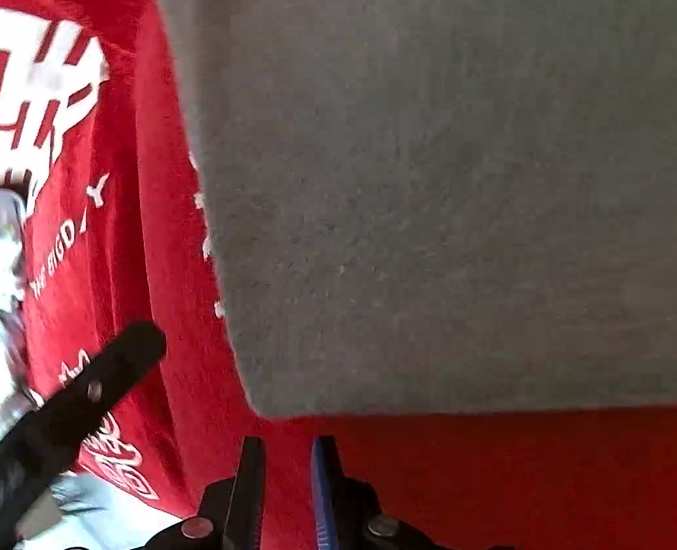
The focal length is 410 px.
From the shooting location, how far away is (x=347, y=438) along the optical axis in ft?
0.446

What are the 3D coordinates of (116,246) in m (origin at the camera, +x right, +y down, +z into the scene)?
(-0.152, -0.025, 0.251)

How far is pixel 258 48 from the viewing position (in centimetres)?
10.8

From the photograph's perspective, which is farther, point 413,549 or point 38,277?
point 38,277

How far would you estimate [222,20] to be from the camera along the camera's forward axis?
0.383ft

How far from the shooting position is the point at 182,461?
0.221 m

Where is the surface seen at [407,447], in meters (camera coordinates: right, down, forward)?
(0.024, 0.055, 0.121)

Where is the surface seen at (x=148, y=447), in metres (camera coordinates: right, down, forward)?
(-0.143, 0.127, 0.260)

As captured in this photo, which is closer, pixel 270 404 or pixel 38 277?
pixel 270 404

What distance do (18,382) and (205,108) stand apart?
2.156 feet

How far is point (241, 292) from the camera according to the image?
0.372ft

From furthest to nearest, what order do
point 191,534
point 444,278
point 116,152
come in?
point 116,152 → point 444,278 → point 191,534

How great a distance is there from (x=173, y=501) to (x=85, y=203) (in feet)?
0.843

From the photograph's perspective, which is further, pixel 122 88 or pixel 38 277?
pixel 38 277

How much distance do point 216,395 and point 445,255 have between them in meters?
0.149

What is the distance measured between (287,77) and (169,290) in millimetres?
147

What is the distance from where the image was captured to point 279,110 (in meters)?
0.105

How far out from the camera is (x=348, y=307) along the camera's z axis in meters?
0.097

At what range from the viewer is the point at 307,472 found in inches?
5.92

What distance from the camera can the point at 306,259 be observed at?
10.3 centimetres

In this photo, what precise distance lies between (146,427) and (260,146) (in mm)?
237

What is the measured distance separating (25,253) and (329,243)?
0.529 m

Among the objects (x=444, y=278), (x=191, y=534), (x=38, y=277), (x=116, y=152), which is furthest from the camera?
(x=38, y=277)
